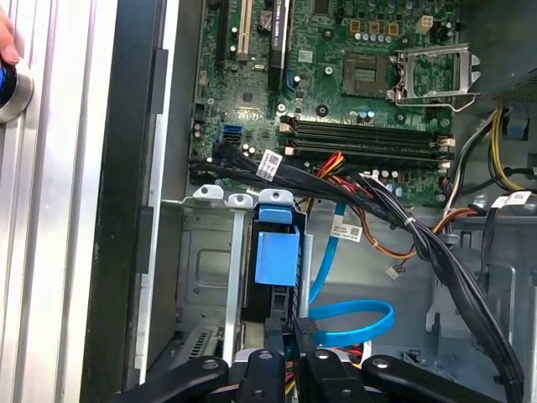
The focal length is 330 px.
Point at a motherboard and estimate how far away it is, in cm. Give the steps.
Position in the image: (300, 77)
Endpoints: (197, 86), (448, 103)
Apparent size = √((448 − 197)² + (103 − 86)²) = 252 px
True size ≈ 23.6 cm
Depth = focal length × true size ÷ apparent size = 330 × 23.6 ÷ 252 = 30.9 cm
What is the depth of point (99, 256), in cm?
15.0
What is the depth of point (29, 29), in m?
0.331
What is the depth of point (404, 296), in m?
0.325
